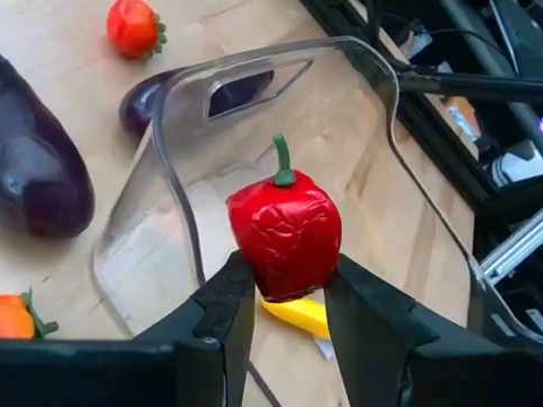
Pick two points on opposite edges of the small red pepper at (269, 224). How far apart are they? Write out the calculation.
Actual span: about 2.6 cm
Endpoints: (236, 241), (328, 197)
Span in the image = sqrt((328 - 236)^2 + (241 - 197)^2) = 102 px
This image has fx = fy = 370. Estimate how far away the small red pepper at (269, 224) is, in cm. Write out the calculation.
Depth = focal length * actual span / span in the image = 370 * 2.6 / 102 = 9.4 cm
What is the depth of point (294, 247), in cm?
9.1
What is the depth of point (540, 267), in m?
0.475
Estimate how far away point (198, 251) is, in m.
0.199
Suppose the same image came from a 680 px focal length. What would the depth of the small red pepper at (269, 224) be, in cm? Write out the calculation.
Depth = focal length * actual span / span in the image = 680 * 2.6 / 102 = 17.3 cm
